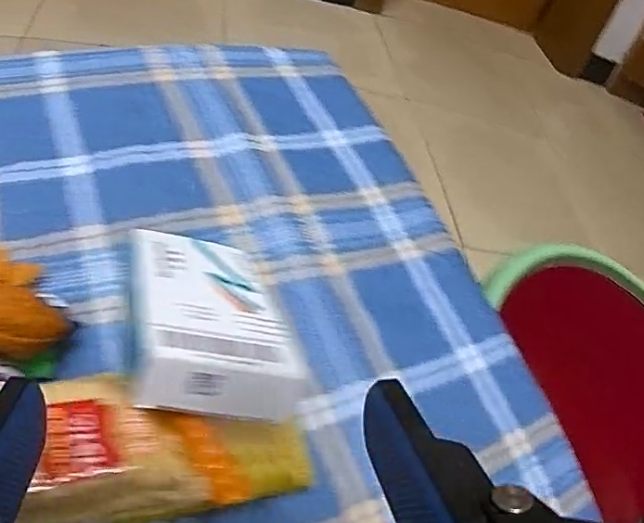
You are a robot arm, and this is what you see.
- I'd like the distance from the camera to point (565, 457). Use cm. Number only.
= 25.0
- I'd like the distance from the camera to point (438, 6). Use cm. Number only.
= 201.8
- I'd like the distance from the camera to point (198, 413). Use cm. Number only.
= 16.4
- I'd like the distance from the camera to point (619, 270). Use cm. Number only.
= 39.2
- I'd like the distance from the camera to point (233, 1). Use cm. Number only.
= 153.7
